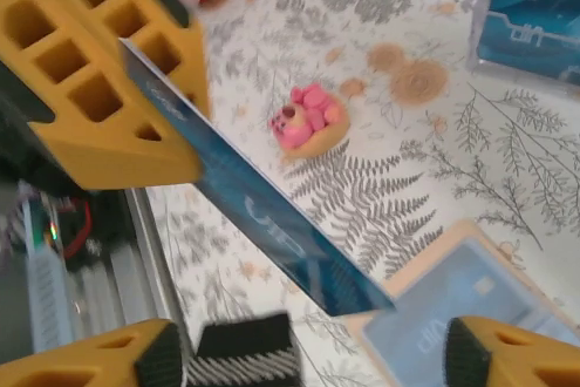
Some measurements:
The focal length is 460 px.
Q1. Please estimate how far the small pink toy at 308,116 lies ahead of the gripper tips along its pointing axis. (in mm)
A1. 270

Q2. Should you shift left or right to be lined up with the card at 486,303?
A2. right

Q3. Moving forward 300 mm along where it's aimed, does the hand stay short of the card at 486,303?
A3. No

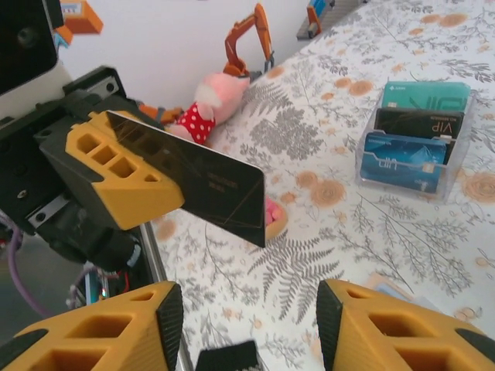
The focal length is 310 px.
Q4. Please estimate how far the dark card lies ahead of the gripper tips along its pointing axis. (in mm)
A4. 55

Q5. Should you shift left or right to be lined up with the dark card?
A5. left

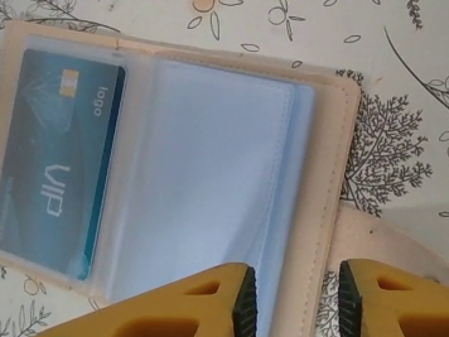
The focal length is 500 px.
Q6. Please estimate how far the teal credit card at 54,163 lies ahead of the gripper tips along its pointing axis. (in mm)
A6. 105

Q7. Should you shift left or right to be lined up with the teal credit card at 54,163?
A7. left

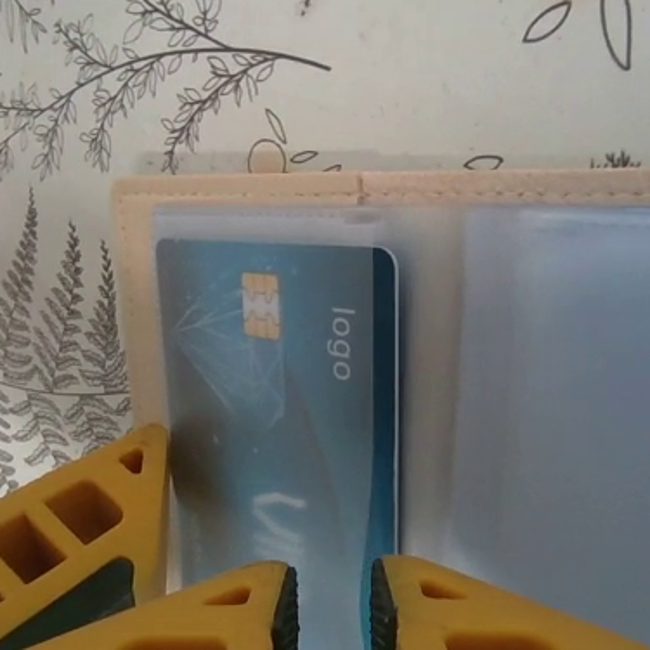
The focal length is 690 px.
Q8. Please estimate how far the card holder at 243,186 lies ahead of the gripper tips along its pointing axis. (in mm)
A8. 57

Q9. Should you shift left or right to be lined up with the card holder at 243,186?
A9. left

